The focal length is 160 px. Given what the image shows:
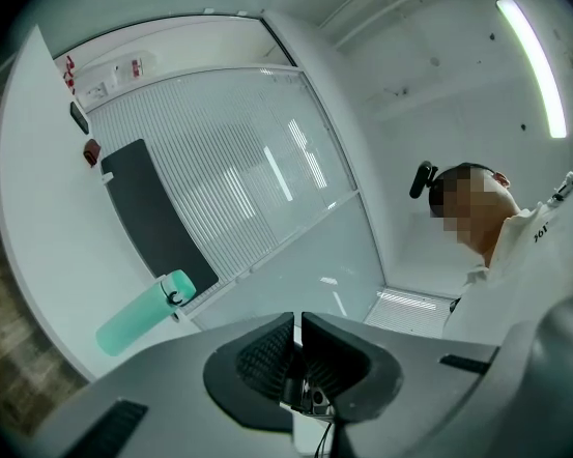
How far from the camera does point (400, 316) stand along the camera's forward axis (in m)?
1.230

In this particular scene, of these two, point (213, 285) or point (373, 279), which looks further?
point (373, 279)

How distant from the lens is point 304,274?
1.047 metres

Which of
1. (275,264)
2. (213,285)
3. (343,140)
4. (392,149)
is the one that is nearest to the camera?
(213,285)

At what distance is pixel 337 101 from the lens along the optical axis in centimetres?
128.3

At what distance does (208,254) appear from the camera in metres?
0.751

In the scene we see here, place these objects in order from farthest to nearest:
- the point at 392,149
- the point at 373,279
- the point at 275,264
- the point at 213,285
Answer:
the point at 392,149 > the point at 373,279 > the point at 275,264 > the point at 213,285

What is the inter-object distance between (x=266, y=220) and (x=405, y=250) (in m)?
2.154

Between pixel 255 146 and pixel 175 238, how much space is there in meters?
0.672

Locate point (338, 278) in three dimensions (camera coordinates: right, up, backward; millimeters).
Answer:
(430, -411, -1222)

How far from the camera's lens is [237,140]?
839mm

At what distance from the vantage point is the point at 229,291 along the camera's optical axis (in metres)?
0.794

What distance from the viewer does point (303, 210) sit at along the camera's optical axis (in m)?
1.058

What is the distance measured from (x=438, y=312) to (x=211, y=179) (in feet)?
7.081

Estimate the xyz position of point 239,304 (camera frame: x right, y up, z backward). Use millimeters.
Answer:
(-269, -421, -818)

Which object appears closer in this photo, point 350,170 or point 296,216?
point 296,216

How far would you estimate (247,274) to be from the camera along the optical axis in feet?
2.774

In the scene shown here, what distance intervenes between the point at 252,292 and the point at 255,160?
77.7cm

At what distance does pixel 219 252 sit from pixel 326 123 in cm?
132.6

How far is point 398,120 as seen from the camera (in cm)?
155.3

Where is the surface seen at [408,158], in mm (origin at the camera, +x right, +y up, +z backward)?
(1658, 1012, -1706)

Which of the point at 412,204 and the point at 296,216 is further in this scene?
the point at 412,204

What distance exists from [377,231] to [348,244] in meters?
0.501
